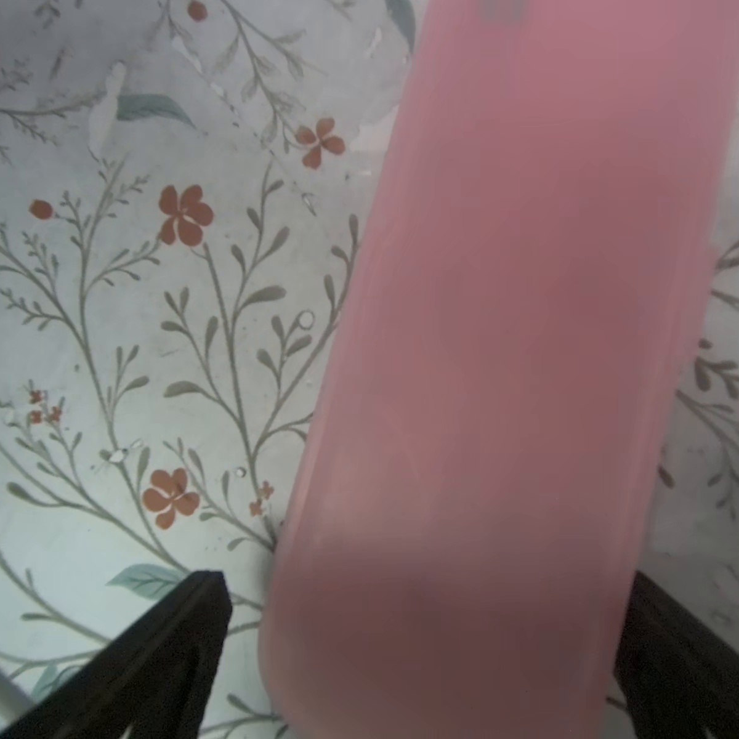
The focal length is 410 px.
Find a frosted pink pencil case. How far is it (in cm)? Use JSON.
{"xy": [533, 287], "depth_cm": 11.1}
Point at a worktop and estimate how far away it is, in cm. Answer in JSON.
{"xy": [87, 321], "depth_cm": 13.0}
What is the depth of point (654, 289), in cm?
10.7
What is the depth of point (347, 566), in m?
0.109
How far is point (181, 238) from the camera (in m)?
0.129
